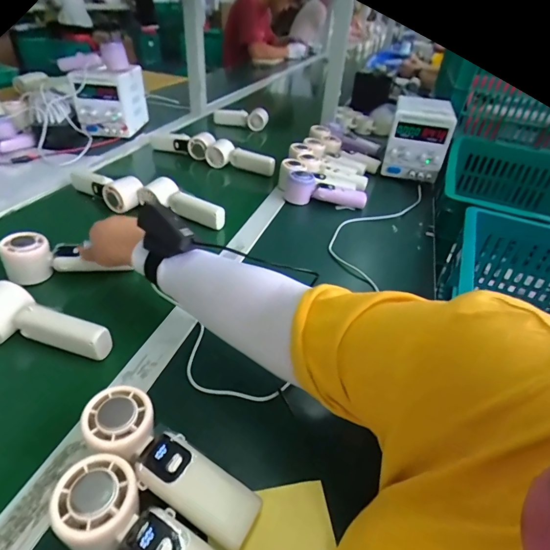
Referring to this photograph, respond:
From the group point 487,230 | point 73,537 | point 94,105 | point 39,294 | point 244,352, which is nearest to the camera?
point 73,537

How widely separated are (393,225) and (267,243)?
0.808 feet

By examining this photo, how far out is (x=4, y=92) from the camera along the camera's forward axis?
1244 mm

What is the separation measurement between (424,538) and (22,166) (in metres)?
0.945

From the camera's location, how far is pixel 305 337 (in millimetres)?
275

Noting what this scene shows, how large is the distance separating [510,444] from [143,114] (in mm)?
1168

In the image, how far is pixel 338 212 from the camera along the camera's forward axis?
2.454 feet

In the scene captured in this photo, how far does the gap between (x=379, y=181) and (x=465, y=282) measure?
12.42 inches

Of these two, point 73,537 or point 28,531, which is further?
point 28,531

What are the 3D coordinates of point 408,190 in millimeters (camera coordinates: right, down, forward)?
(328, -208, 892)

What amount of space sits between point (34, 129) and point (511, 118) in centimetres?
114.5

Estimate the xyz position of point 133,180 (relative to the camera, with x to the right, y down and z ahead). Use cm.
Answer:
(-26.6, -17.8, 68.3)

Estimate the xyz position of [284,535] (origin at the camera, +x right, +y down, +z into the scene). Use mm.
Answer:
(7, 205, 286)

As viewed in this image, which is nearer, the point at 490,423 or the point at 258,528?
the point at 490,423

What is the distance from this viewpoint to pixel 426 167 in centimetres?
82.3

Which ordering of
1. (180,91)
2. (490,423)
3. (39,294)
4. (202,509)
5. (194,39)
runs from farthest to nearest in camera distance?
1. (180,91)
2. (194,39)
3. (39,294)
4. (202,509)
5. (490,423)

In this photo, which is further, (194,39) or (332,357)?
(194,39)

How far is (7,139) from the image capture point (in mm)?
877

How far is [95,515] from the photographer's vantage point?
9.77 inches

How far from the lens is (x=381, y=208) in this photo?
3.242 ft

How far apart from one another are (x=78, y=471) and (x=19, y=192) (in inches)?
25.55

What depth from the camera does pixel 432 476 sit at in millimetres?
201

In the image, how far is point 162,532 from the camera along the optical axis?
0.258 meters
